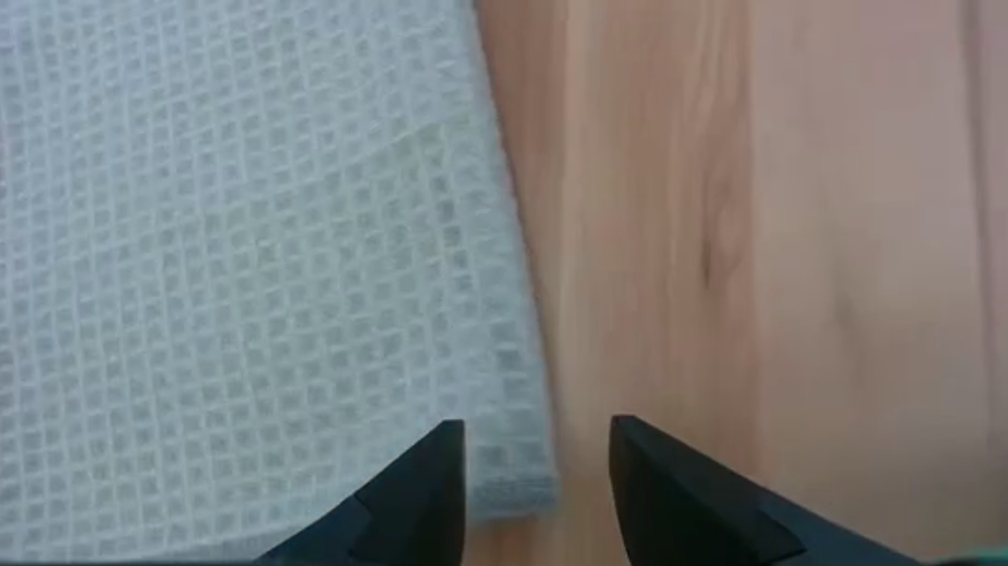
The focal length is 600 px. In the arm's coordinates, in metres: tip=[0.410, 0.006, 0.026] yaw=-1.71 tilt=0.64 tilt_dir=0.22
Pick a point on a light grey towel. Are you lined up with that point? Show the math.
Light grey towel: pixel (257, 307)
Where the gripper would land if lowered vertically: (555, 453)
Offset right in the picture ≈ -0.081 m
Offset up in the picture ≈ 0.041 m
Picture right, in the arm's axes = (cos(yaw), sin(yaw)) = (cos(-1.71), sin(-1.71)) = (-0.139, -0.990)
Picture up, in the arm's axes = (-sin(yaw), cos(yaw)) = (0.990, -0.139)
Move = offset right * picture right + offset up * picture up = -0.081 * (-0.139, -0.990) + 0.041 * (0.990, -0.139) = (0.052, 0.074) m
Target = tip + move = (0.410, 0.006) + (0.052, 0.074) = (0.462, 0.080) m
Distance to move = sqrt(0.052^2 + 0.074^2) = 0.090 m
Lined up (within 0.02 m)? 0.090 >= 0.02, so no
